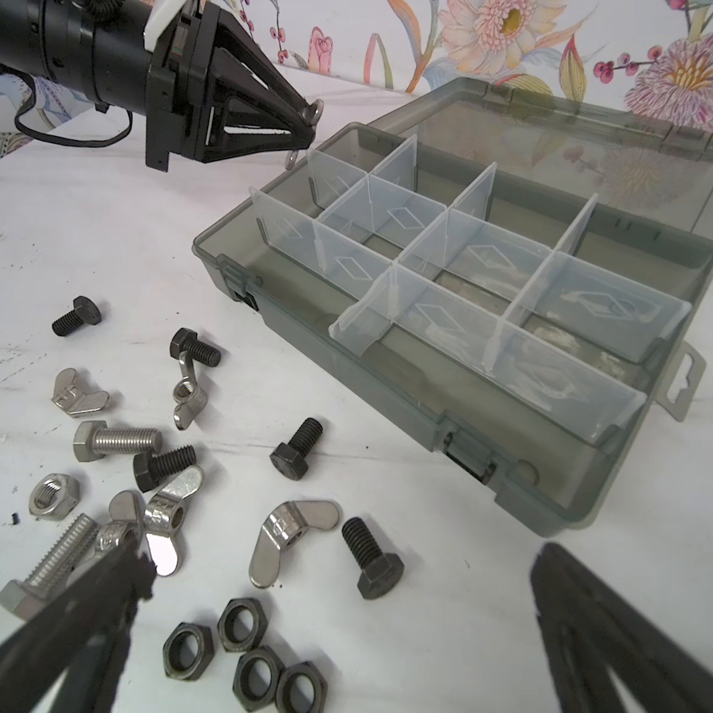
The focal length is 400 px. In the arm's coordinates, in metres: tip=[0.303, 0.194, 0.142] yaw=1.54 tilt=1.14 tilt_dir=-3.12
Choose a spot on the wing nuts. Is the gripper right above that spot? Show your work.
Wing nuts: at (290, 536)
Where the gripper would land: (362, 620)
Gap right in the picture ~ -0.035 m
Gap up in the picture ~ 0.034 m
Picture right, in the arm's axes = (cos(yaw), sin(yaw)) = (cos(1.54), sin(1.54)) = (0.031, 1.000)
Picture up, in the arm's axes = (-sin(yaw), cos(yaw)) = (-1.000, 0.031)
Move = gap right * picture right + gap up * picture up = -0.035 * (0.031, 1.000) + 0.034 * (-1.000, 0.031) = (-0.035, -0.034) m
New position = tip + move = (0.303, 0.194) + (-0.035, -0.034) = (0.268, 0.160) m
Distance to move = sqrt((-0.035)**2 + (-0.034)**2) = 0.049 m
Lined up (within 0.02 m)? 0.049 >= 0.02, so no
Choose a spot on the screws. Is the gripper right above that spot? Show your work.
Screws: at (117, 441)
Where the gripper would land: (362, 620)
Gap right in the picture ~ -0.152 m
Gap up in the picture ~ 0.091 m
Picture right, in the arm's axes = (cos(yaw), sin(yaw)) = (cos(1.54), sin(1.54)) = (0.031, 1.000)
Picture up, in the arm's axes = (-sin(yaw), cos(yaw)) = (-1.000, 0.031)
Move = gap right * picture right + gap up * picture up = -0.152 * (0.031, 1.000) + 0.091 * (-1.000, 0.031) = (-0.096, -0.149) m
New position = tip + move = (0.303, 0.194) + (-0.096, -0.149) = (0.207, 0.045) m
Distance to move = sqrt((-0.096)**2 + (-0.149)**2) = 0.177 m
Lined up (within 0.02 m)? 0.177 >= 0.02, so no
